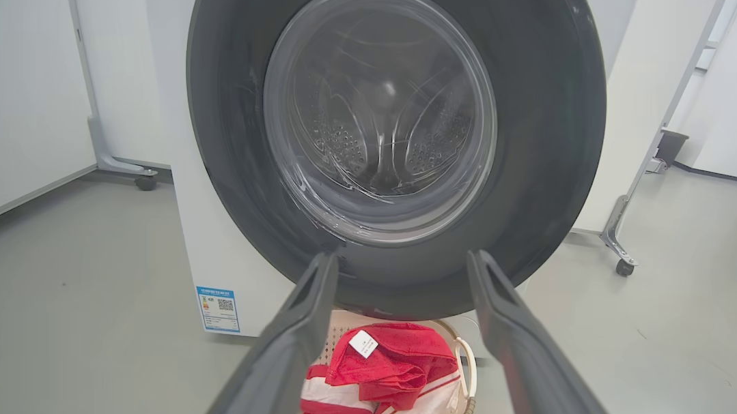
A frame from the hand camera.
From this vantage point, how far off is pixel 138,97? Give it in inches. About 41.6 in
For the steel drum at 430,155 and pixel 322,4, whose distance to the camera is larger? The steel drum at 430,155
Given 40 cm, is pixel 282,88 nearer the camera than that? No
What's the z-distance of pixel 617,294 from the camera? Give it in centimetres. About 105.1 cm
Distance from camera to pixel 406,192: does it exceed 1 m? No
